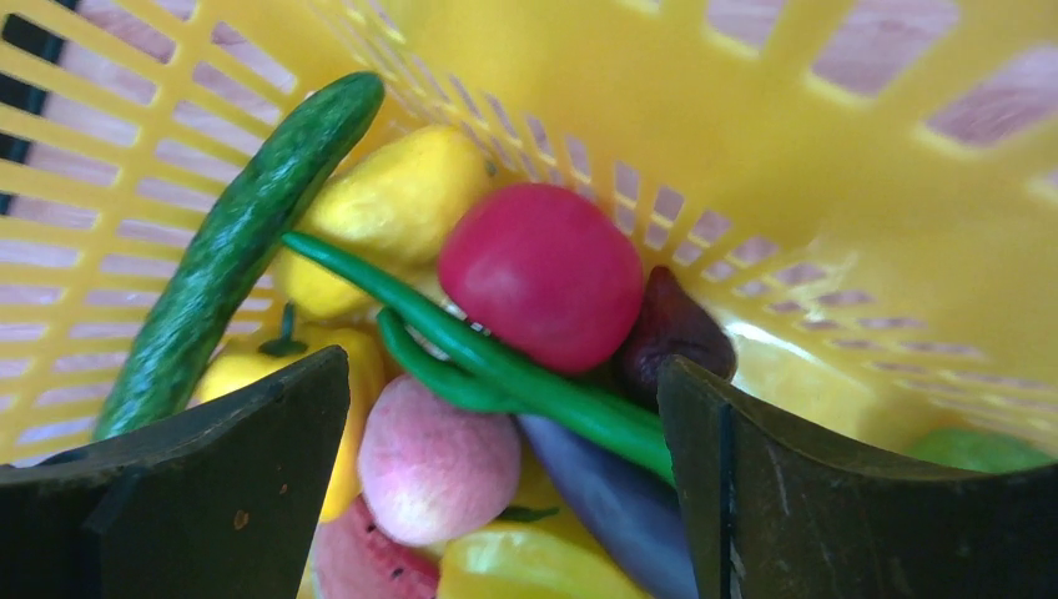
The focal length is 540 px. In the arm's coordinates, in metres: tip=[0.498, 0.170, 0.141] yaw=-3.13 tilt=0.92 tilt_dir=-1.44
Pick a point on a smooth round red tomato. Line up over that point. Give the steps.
Smooth round red tomato: at (543, 275)
Spot straight below the gripper: (531, 349)
Offset right in the image: about 0.006 m
Offset up in the image: about 0.027 m
Image right, in the arm's axes = (cos(yaw), sin(yaw)) = (cos(-3.13), sin(-3.13)) = (-1.000, -0.012)
Image up, in the arm's axes = (-sin(yaw), cos(yaw)) = (0.012, -1.000)
Move = offset right * image right + offset up * image up = 0.006 * (-1.000, -0.012) + 0.027 * (0.012, -1.000) = (-0.006, -0.027) m
Goal = tip + move = (0.498, 0.170) + (-0.006, -0.027) = (0.492, 0.143) m
Distance to move = sqrt((-0.006)^2 + (-0.027)^2) = 0.028 m
Lined up before the move (within 0.02 m)? 0.028 >= 0.02, so no
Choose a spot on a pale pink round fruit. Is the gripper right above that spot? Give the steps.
Pale pink round fruit: at (437, 462)
Spot straight below the gripper: (531, 349)
Offset right in the image: about -0.038 m
Offset up in the image: about -0.045 m
Image right, in the arm's axes = (cos(yaw), sin(yaw)) = (cos(-3.13), sin(-3.13)) = (-1.000, -0.012)
Image up, in the arm's axes = (-sin(yaw), cos(yaw)) = (0.012, -1.000)
Move = offset right * image right + offset up * image up = -0.038 * (-1.000, -0.012) + (-0.045) * (0.012, -1.000) = (0.037, 0.045) m
Goal = tip + move = (0.498, 0.170) + (0.037, 0.045) = (0.535, 0.215) m
Distance to move = sqrt(0.037^2 + 0.045^2) = 0.058 m
Lined up (within 0.02 m)? 0.058 >= 0.02, so no
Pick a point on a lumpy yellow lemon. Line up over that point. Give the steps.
Lumpy yellow lemon: at (388, 206)
Spot straight below the gripper: (531, 349)
Offset right in the image: about -0.061 m
Offset up in the image: about 0.058 m
Image right, in the arm's axes = (cos(yaw), sin(yaw)) = (cos(-3.13), sin(-3.13)) = (-1.000, -0.012)
Image up, in the arm's axes = (-sin(yaw), cos(yaw)) = (0.012, -1.000)
Move = offset right * image right + offset up * image up = -0.061 * (-1.000, -0.012) + 0.058 * (0.012, -1.000) = (0.062, -0.057) m
Goal = tip + move = (0.498, 0.170) + (0.062, -0.057) = (0.560, 0.113) m
Distance to move = sqrt(0.062^2 + (-0.057)^2) = 0.084 m
Lined up before the move (within 0.02 m)? 0.084 >= 0.02, so no
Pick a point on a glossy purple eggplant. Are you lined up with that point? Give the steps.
Glossy purple eggplant: at (611, 499)
Spot straight below the gripper: (531, 349)
Offset right in the image: about 0.029 m
Offset up in the image: about -0.063 m
Image right, in the arm's axes = (cos(yaw), sin(yaw)) = (cos(-3.13), sin(-3.13)) = (-1.000, -0.012)
Image up, in the arm's axes = (-sin(yaw), cos(yaw)) = (0.012, -1.000)
Move = offset right * image right + offset up * image up = 0.029 * (-1.000, -0.012) + (-0.063) * (0.012, -1.000) = (-0.030, 0.063) m
Goal = tip + move = (0.498, 0.170) + (-0.030, 0.063) = (0.468, 0.233) m
Distance to move = sqrt((-0.030)^2 + 0.063^2) = 0.070 m
Lined up (within 0.02 m)? 0.070 >= 0.02, so no
